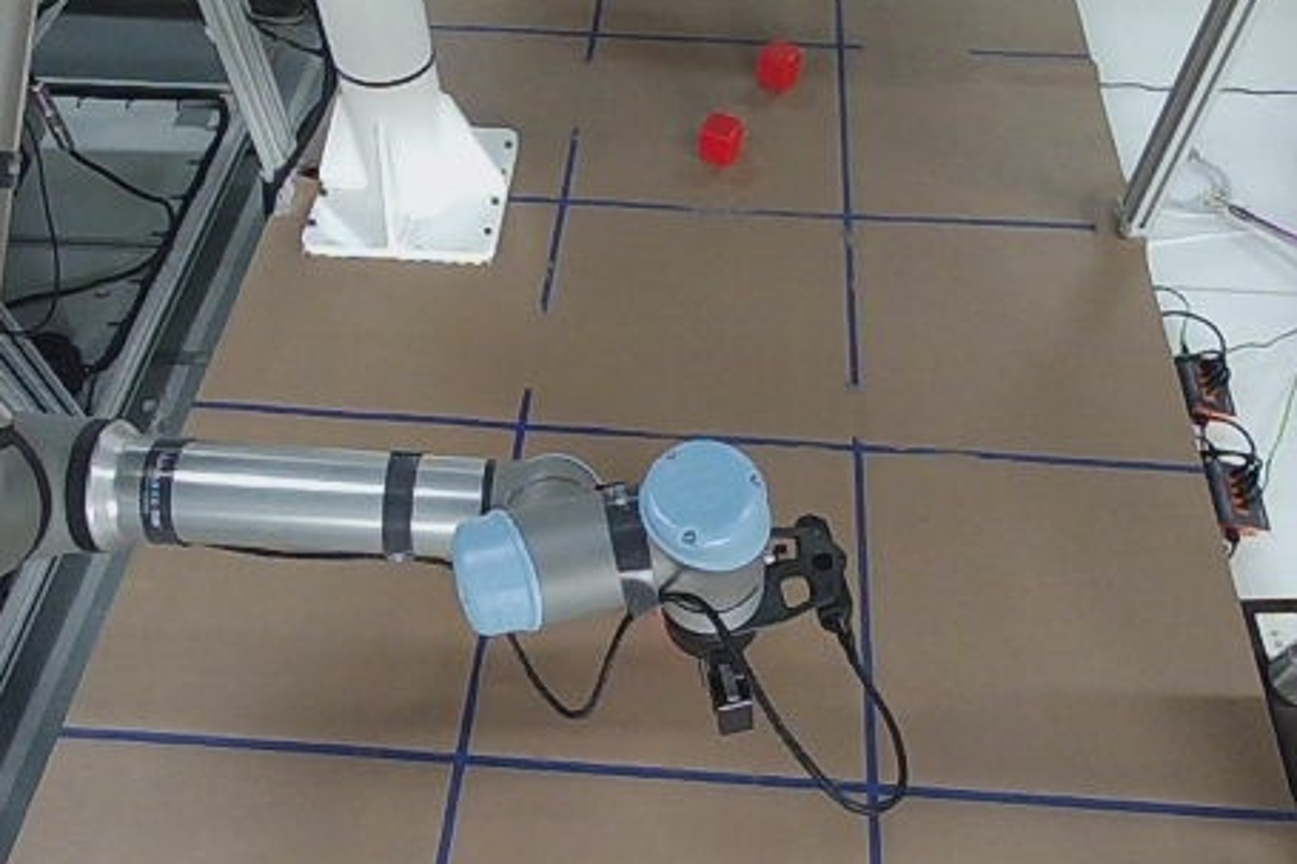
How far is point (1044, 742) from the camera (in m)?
1.036
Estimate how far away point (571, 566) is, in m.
0.626
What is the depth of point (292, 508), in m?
0.732
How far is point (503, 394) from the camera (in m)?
1.286
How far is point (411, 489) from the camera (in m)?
0.741
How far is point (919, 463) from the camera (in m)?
1.230
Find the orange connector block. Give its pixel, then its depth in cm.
(1204, 372), 138.7 cm
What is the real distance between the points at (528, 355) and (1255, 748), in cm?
90.5
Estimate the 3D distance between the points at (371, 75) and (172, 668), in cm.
71.6
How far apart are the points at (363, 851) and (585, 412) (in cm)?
54.5
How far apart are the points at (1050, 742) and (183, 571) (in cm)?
91.8
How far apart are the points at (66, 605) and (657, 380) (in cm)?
142.6
